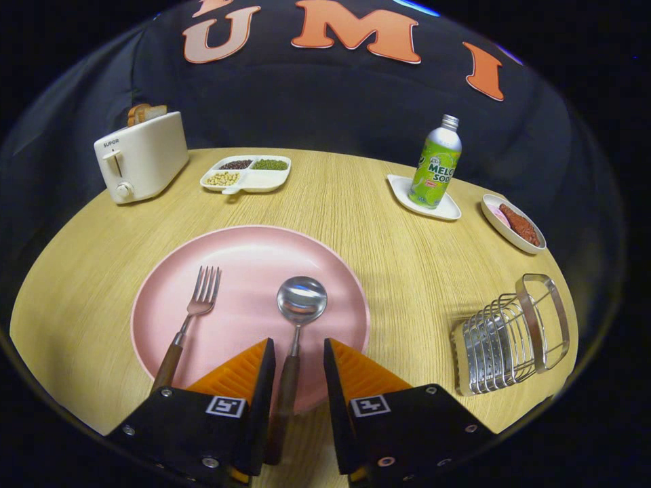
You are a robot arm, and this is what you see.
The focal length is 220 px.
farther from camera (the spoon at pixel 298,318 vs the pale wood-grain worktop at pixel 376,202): The pale wood-grain worktop.
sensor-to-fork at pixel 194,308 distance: 0.16 meters.
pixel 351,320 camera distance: 0.17 meters.
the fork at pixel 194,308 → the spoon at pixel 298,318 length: 0.09 meters.
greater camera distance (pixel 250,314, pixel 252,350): Pixel 250,314.
